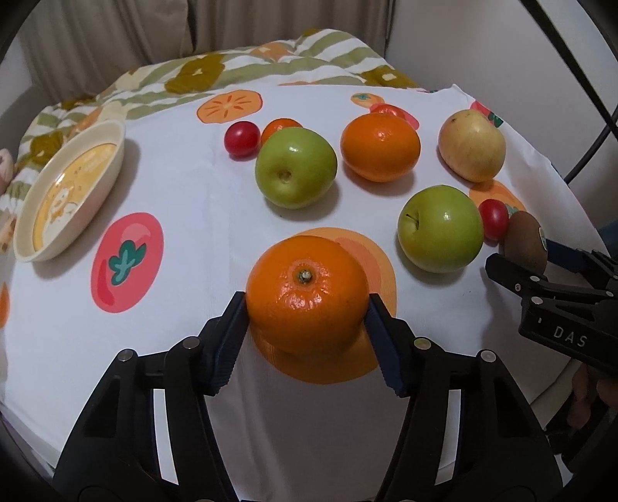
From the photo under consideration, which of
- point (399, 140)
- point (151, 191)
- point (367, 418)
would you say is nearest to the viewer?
point (367, 418)

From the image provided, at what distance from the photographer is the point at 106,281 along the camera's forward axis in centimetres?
13.0

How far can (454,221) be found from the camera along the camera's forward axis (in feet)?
0.350

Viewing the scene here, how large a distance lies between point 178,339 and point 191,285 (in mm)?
35

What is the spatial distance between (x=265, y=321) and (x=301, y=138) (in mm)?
104

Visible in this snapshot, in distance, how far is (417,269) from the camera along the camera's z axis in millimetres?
144

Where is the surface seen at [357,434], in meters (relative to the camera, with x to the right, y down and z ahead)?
(0.027, 0.105, 0.092)

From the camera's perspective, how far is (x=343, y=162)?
192mm

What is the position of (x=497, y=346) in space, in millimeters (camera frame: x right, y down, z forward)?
(134, 77, 113)

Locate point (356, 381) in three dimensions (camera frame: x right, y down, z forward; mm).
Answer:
(26, 77, 109)

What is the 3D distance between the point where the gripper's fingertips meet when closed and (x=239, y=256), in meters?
0.050

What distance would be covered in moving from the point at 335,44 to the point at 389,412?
1.095 m

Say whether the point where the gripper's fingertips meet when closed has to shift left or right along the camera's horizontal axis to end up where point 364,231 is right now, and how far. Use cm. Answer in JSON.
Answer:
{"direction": "right", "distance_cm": 3.9}

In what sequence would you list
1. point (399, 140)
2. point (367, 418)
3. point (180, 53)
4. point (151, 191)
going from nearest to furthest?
point (367, 418) → point (399, 140) → point (151, 191) → point (180, 53)

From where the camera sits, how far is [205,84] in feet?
2.059

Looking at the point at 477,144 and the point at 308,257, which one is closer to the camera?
the point at 308,257

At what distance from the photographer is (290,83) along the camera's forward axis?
60.2cm

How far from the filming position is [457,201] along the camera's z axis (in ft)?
0.366

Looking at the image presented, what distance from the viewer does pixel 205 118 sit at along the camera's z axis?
229mm

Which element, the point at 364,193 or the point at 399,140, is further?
the point at 364,193

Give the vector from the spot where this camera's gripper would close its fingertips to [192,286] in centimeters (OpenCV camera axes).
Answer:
(-7.1, -0.4, 0.3)

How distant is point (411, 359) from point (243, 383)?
0.285 feet

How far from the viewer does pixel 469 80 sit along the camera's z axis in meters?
0.578

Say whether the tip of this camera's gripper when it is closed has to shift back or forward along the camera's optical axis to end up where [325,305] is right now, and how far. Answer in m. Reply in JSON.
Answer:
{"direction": "back", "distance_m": 0.039}

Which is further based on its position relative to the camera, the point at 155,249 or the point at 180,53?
the point at 180,53

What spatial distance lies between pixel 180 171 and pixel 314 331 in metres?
0.176

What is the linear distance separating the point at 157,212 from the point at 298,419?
0.572 feet
